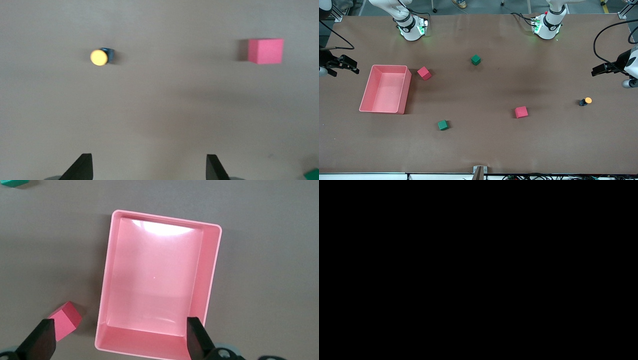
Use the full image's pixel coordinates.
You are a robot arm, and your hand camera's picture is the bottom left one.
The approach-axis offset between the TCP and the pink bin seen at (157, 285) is 0.416 metres.
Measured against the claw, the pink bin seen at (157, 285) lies right.
